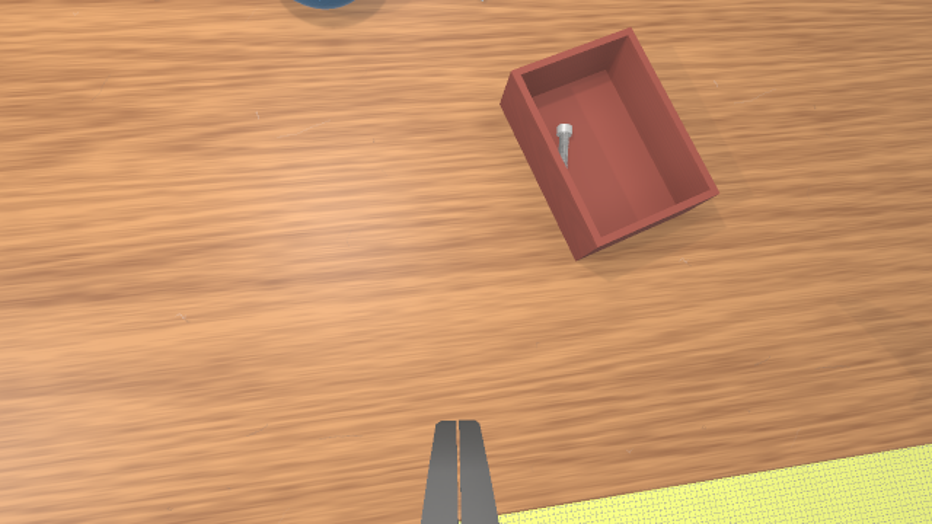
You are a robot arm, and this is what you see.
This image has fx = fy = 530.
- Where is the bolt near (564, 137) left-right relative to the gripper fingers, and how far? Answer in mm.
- The side offset from the fingertips to the bolt near (564, 137) works out to 92 millimeters right.
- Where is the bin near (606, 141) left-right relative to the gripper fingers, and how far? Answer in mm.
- The side offset from the fingertips to the bin near (606, 141) works out to 130 millimeters right.
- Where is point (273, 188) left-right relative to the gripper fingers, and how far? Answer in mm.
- The side offset from the fingertips to point (273, 188) works out to 139 millimeters left.
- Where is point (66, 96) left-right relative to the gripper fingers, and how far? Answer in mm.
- The side offset from the fingertips to point (66, 96) works out to 298 millimeters left.
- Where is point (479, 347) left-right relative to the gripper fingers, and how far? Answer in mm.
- The side offset from the fingertips to point (479, 347) works out to 19 millimeters right.
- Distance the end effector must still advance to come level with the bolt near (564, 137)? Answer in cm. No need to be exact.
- Along the tool axis, the bolt near (564, 137) sits beyond the tool tip by 33 centimeters.
